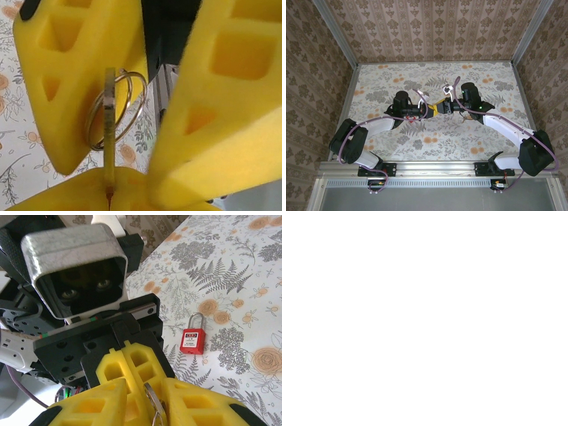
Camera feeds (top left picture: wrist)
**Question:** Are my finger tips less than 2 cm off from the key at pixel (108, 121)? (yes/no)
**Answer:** No.

